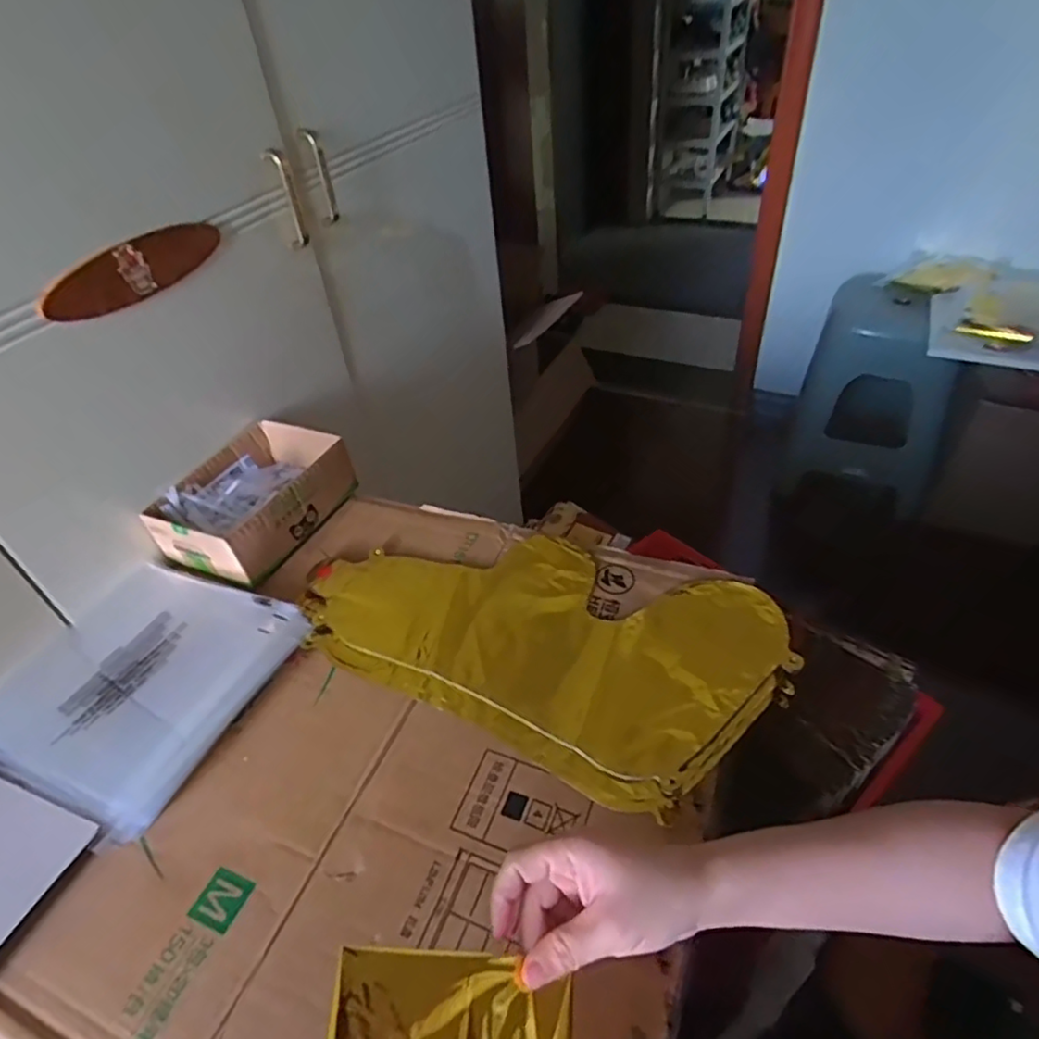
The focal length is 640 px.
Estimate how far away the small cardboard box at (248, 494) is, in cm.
68.9
